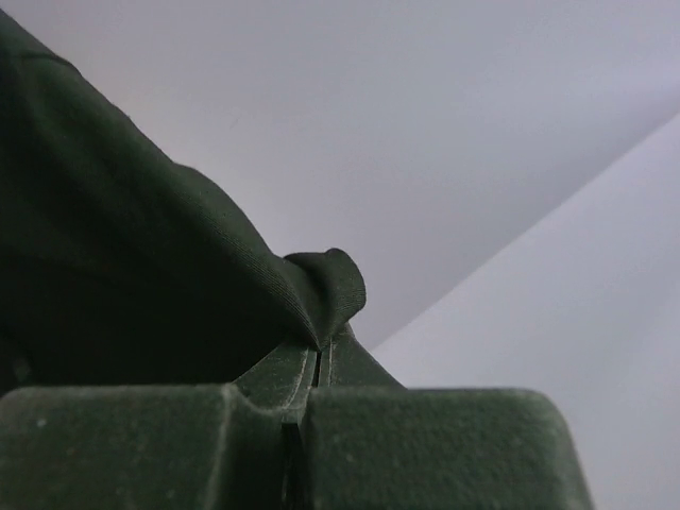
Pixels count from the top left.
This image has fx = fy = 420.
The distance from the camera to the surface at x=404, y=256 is 85.2 cm.
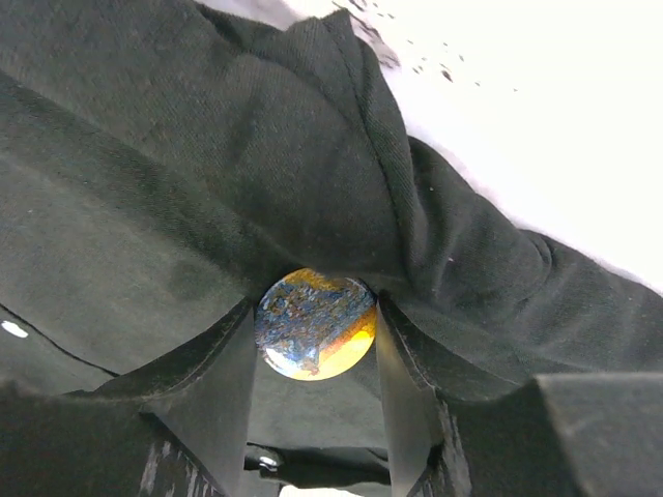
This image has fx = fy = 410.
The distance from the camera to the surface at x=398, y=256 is 12.4 cm.
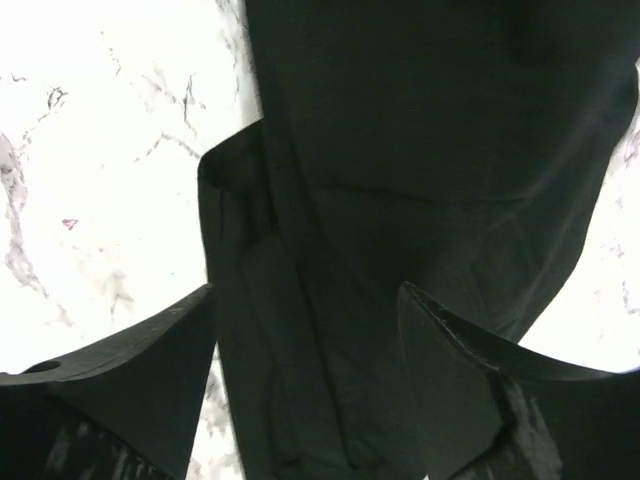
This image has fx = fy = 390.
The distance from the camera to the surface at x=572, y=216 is 26.4 cm.
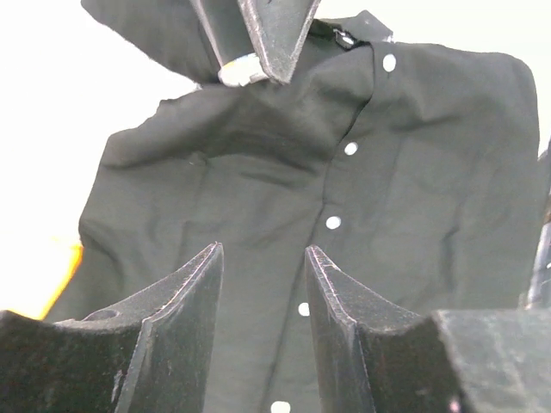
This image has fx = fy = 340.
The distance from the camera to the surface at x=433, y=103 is 31.9 cm.
